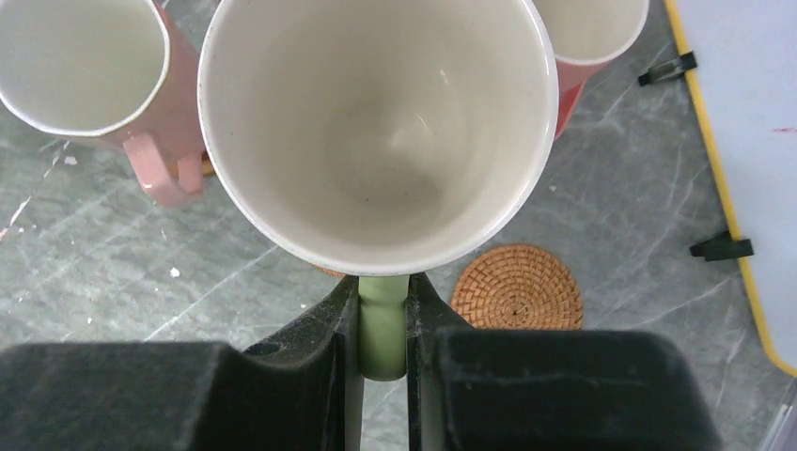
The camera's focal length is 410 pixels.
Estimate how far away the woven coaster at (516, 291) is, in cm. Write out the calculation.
Physical size ≈ 9.9 cm
Opposite edges: (455, 287), (577, 287)
Apparent size = 577 - 455 = 122 px
Distance = focal length · physical size / apparent size = 410 · 9.9 / 122 = 33.3 cm
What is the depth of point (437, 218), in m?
0.126
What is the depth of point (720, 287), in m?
0.342
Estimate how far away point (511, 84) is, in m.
0.102
